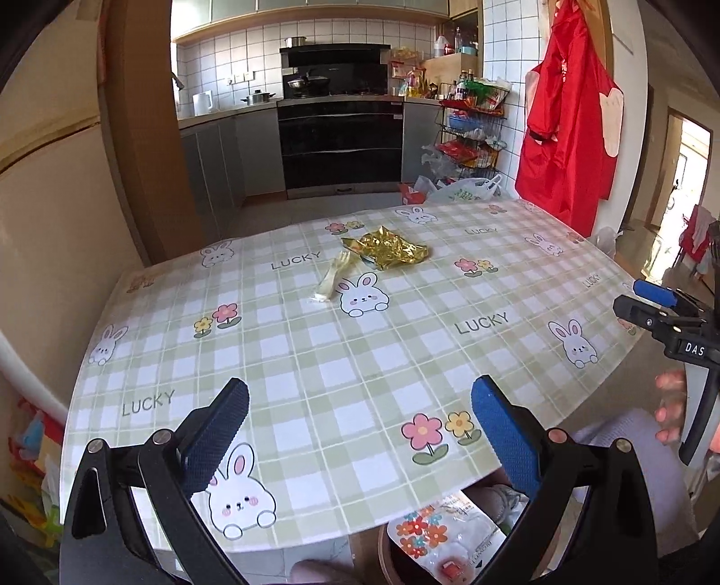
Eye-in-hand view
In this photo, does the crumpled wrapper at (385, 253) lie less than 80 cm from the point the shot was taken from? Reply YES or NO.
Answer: YES
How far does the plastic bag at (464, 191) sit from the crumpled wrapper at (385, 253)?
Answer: 109.4 cm
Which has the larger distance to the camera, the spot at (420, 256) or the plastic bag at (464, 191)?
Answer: the plastic bag at (464, 191)
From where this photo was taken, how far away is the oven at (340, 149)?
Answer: 184.6 cm
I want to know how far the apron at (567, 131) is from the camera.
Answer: 58.6 cm
